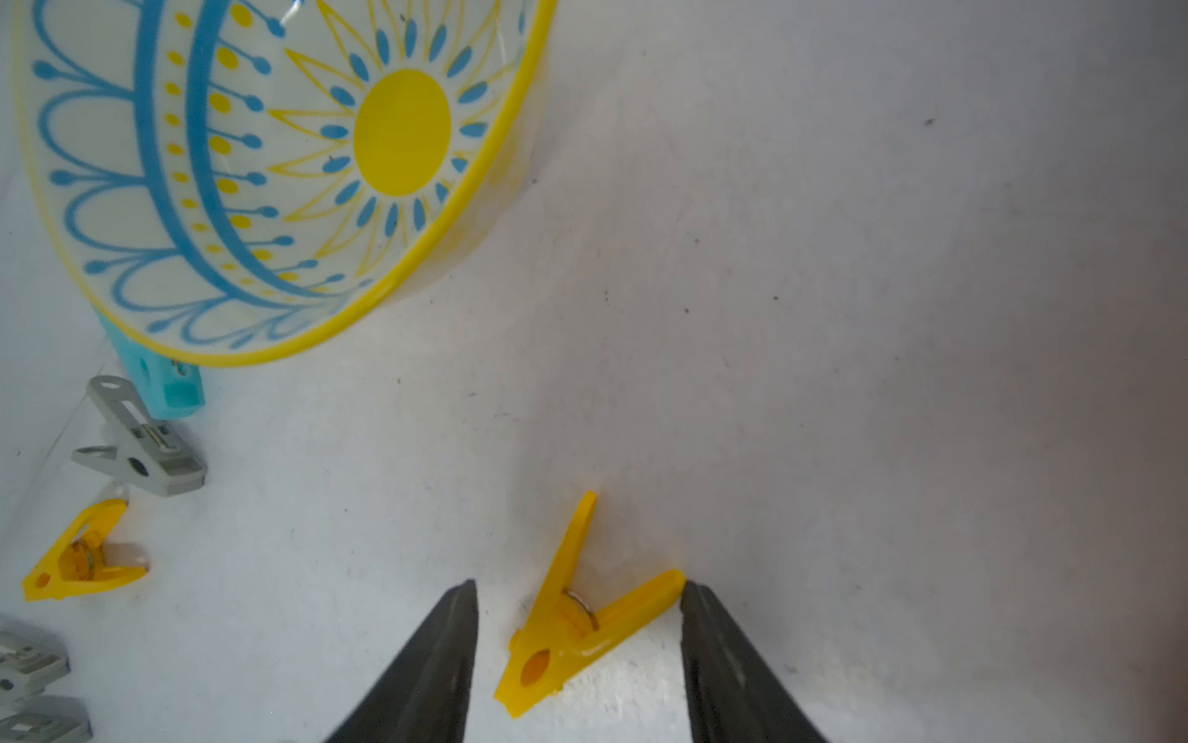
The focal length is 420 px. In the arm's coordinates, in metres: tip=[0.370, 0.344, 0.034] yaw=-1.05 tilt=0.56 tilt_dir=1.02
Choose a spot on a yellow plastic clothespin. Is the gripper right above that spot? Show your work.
Yellow plastic clothespin: pixel (567, 636)
Where the gripper would land: (601, 577)
Offset right in the picture ≈ -0.006 m
Offset up in the picture ≈ -0.011 m
Picture right, in the arm's axes = (cos(yaw), sin(yaw)) = (cos(-1.05), sin(-1.05)) = (0.498, -0.867)
Picture up, in the arm's axes = (-sin(yaw), cos(yaw)) = (0.867, 0.498)
Move = offset right · picture right + offset up · picture up = -0.006 · (0.498, -0.867) + (-0.011) · (0.867, 0.498) = (-0.013, 0.000) m
New position = tip + move = (0.370, 0.344) + (-0.013, 0.000) = (0.357, 0.344) m
Length of the move = √((-0.013)² + 0.000²) = 0.013 m
Lined up (within 0.02 m)? 0.013 < 0.02, so yes
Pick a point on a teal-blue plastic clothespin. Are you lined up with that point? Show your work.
Teal-blue plastic clothespin: pixel (167, 380)
Where the gripper would land: (601, 577)
Offset right in the picture ≈ -0.154 m
Offset up in the picture ≈ 0.048 m
Picture right, in the arm's axes = (cos(yaw), sin(yaw)) = (cos(-1.05), sin(-1.05)) = (0.498, -0.867)
Picture up, in the arm's axes = (-sin(yaw), cos(yaw)) = (0.867, 0.498)
Move = offset right · picture right + offset up · picture up = -0.154 · (0.498, -0.867) + 0.048 · (0.867, 0.498) = (-0.035, 0.157) m
New position = tip + move = (0.370, 0.344) + (-0.035, 0.157) = (0.335, 0.501) m
Length of the move = √((-0.035)² + 0.157²) = 0.161 m
Lined up (within 0.02 m)? 0.161 ≥ 0.02, so no
